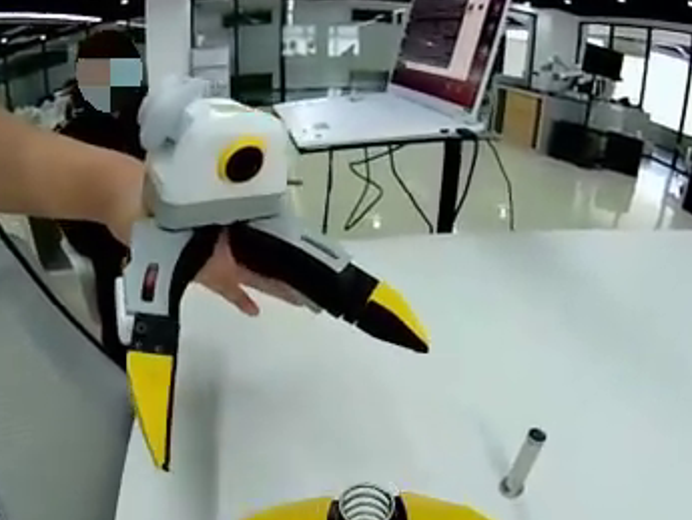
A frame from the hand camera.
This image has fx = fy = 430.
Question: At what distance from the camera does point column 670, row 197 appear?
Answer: ~3.650 meters

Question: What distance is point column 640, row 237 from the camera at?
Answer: ~0.639 meters

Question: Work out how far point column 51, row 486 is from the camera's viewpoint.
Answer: ~0.194 meters

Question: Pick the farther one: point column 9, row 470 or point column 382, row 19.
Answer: Point column 382, row 19

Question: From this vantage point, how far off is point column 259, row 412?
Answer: ~0.302 meters

